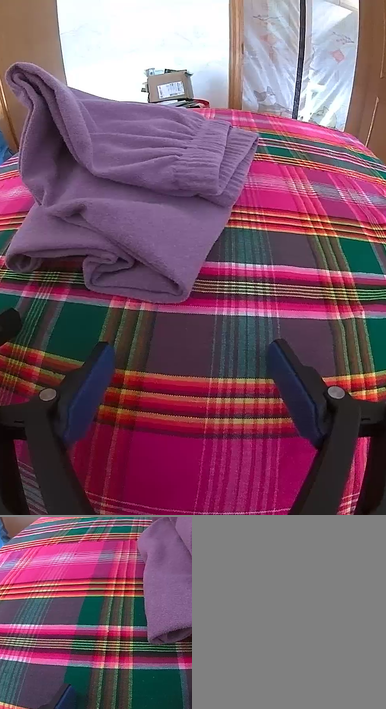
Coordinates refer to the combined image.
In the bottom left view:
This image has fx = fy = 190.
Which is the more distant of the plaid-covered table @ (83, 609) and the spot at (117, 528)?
The spot at (117, 528)
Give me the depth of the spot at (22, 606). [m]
0.20 meters
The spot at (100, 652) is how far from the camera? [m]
0.14 meters
